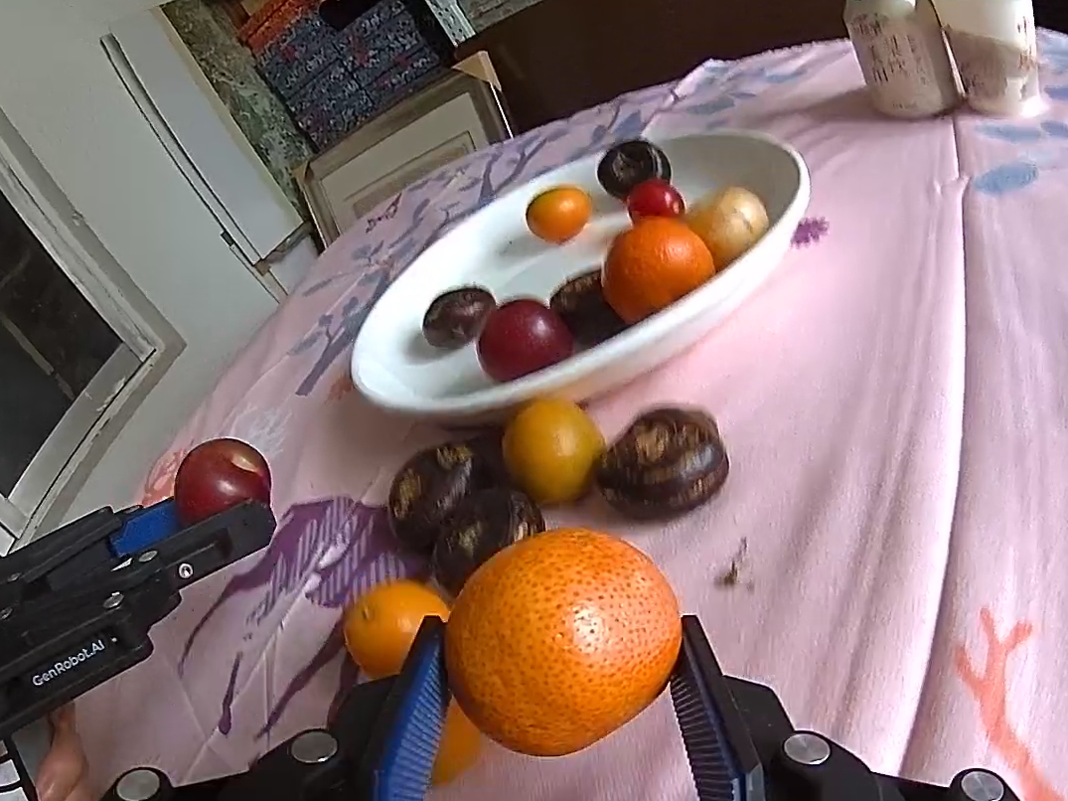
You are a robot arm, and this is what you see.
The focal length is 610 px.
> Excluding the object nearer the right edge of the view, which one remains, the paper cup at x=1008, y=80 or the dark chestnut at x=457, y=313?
the dark chestnut
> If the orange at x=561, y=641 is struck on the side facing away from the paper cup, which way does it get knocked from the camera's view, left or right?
right
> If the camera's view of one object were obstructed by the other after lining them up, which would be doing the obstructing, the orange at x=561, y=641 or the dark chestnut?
the orange
